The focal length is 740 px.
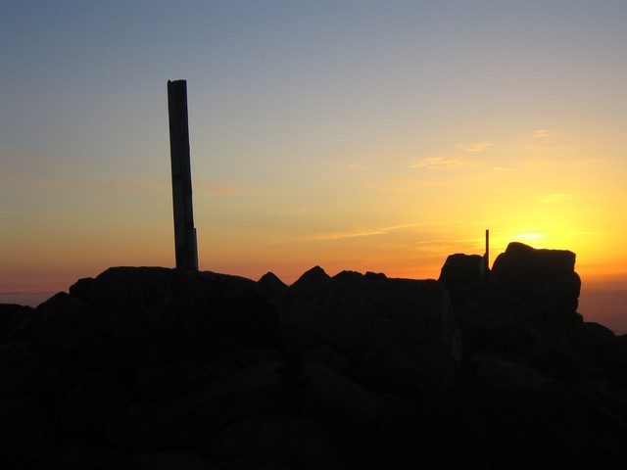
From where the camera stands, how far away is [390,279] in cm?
1270

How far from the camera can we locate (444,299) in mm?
12336

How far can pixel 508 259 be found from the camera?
663 inches

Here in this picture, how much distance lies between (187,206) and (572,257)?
888cm

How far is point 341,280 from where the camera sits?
1360cm

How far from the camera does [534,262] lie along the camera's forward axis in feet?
54.7

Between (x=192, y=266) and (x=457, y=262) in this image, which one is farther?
(x=457, y=262)

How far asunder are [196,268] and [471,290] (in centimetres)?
654

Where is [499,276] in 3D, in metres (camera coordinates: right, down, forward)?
(4.20, 0.94, 16.84)

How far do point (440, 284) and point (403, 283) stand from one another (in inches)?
24.3

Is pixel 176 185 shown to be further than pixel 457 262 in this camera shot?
No

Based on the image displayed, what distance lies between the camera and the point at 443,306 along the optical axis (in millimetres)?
12094

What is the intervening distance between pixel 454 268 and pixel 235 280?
6.79 metres

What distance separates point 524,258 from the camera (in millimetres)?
16656

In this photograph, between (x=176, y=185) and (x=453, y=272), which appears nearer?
(x=176, y=185)

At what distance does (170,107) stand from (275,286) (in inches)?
167

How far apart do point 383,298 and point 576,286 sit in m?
6.44

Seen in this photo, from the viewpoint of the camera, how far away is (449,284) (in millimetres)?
17047

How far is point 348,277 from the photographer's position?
13984mm

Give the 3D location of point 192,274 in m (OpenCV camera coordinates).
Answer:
(-1.90, 0.62, 11.65)

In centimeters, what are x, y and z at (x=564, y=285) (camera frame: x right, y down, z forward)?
(556, 112, 1647)
